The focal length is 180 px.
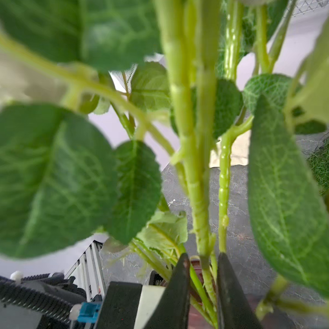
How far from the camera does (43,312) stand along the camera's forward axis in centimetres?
14.6

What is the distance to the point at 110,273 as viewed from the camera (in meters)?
0.591

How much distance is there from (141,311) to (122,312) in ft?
0.042

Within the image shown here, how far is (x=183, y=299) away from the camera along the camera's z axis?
0.072 metres

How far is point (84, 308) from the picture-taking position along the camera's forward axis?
0.476ft

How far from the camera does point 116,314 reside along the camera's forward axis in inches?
5.29

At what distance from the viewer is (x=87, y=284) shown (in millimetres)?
635

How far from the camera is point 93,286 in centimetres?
60.6

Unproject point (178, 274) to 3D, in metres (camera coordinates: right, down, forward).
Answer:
(0.007, 0.045, 0.083)

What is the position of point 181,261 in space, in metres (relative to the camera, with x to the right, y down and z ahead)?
(0.009, 0.044, 0.091)

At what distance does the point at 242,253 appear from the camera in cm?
34.7

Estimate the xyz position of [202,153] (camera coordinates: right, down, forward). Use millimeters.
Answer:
(14, -4, 63)

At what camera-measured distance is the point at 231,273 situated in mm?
79
